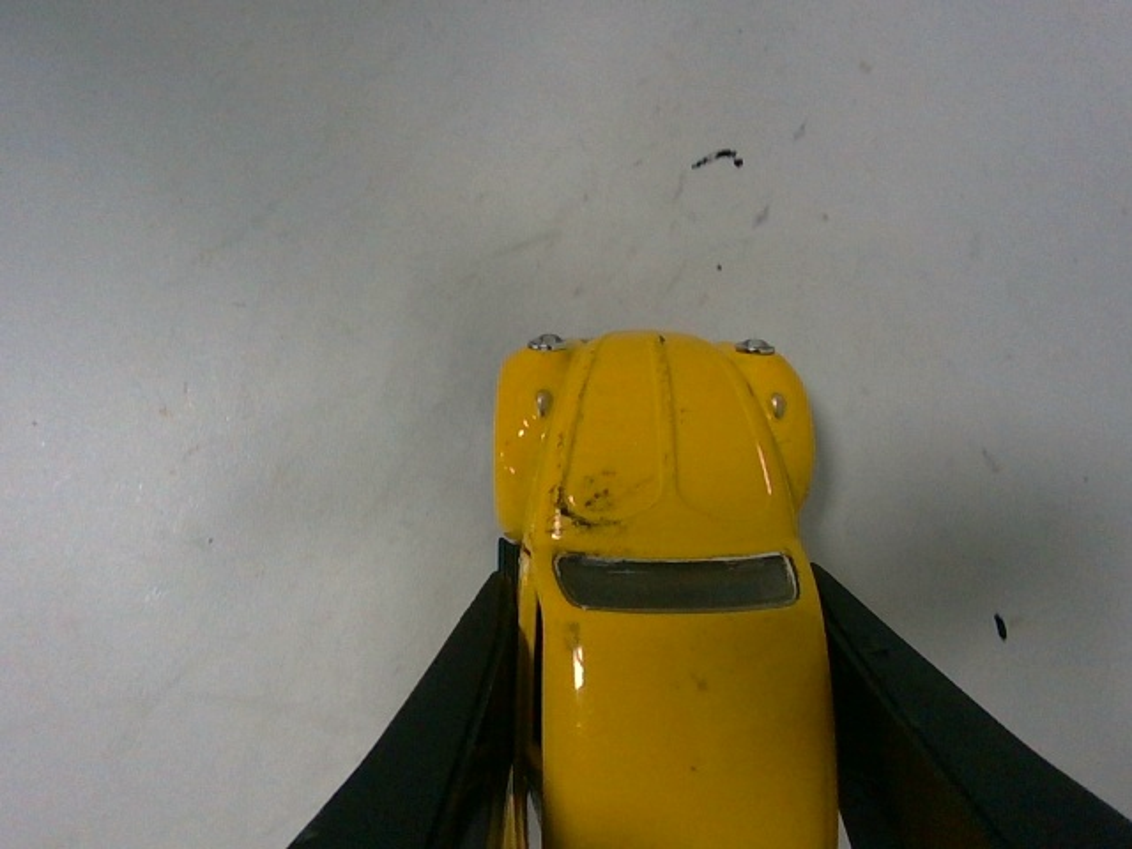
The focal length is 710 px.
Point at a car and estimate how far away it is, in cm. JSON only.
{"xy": [674, 703], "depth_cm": 7.4}
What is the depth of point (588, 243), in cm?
12.8
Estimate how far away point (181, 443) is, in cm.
11.1
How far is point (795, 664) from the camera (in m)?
0.078
